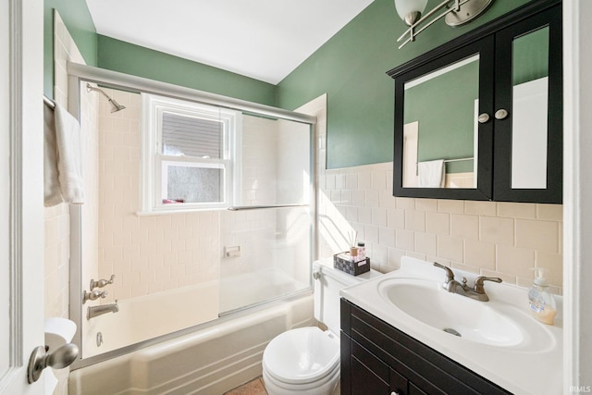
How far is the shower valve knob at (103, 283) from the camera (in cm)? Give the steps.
Edge pixels: (89, 285), (114, 280)
Physical size ≈ 14.7 cm
Size in the image = √((114 - 89)² + (285 - 280)²) = 25 px
Focal length ≈ 230 px
Depth = focal length · physical size / size in the image = 230 · 14.7 / 25 = 135.2 cm
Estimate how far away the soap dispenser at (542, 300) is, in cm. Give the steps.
Edge pixels: (535, 269), (550, 325)
Physical size ≈ 20.2 cm
Size in the image = √((550 - 535)² + (325 - 269)²) = 58 px
Depth = focal length · physical size / size in the image = 230 · 20.2 / 58 = 80.1 cm
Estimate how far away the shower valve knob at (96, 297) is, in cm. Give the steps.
Edge pixels: (82, 297), (106, 296)
Physical size ≈ 13.0 cm
Size in the image = √((106 - 82)² + (297 - 296)²) = 24 px
Depth = focal length · physical size / size in the image = 230 · 13.0 / 24 = 124.6 cm
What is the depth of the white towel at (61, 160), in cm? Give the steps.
Edge pixels: (56, 102), (57, 204)
Physical size ≈ 33.7 cm
Size in the image = √((57 - 56)² + (204 - 102)²) = 102 px
Depth = focal length · physical size / size in the image = 230 · 33.7 / 102 = 76.0 cm
